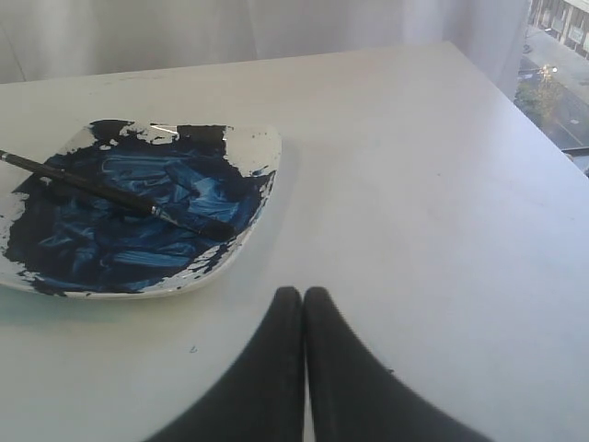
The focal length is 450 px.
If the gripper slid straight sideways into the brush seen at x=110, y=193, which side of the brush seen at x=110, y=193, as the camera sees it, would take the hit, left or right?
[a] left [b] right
[b]
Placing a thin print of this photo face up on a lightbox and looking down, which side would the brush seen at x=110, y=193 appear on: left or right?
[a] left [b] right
[a]
